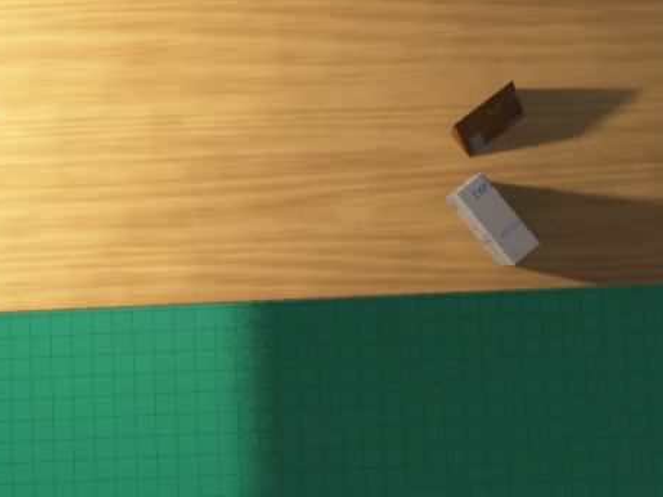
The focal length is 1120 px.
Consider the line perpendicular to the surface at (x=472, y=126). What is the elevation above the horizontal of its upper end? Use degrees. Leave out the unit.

30

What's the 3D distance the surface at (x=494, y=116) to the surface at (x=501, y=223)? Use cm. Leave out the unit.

12

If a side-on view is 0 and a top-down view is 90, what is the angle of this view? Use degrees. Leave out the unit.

90

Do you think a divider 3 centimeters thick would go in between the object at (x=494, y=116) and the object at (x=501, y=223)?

no

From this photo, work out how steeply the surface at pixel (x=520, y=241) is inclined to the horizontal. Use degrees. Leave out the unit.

0

